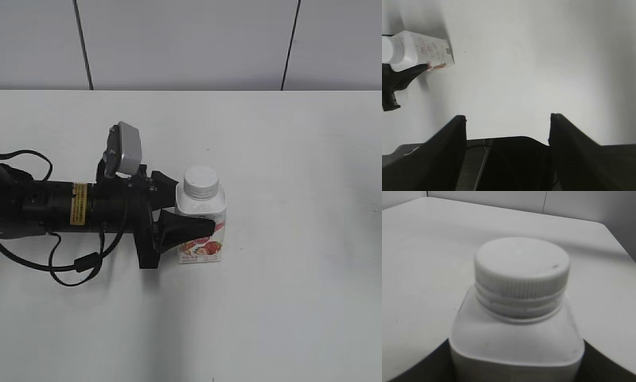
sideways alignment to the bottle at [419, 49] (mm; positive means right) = -134
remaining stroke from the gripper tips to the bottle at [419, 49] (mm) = 209
